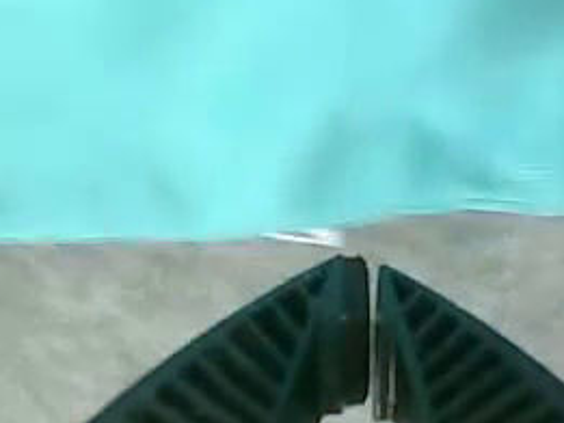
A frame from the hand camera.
Q: How far is the surface at 338,158 to the surface at 258,139? Answer in cm.
A: 1.7 cm
Q: How far is the surface at 262,290 to the surface at 318,275? Answer in cm.
A: 9.2 cm
Q: Estimate the true distance between the surface at 234,273 and the surface at 230,279. Answer in cm.
A: 0.2 cm
Q: Depth of the surface at 258,139 from the viewer? Answer in cm.
A: 20.4 cm
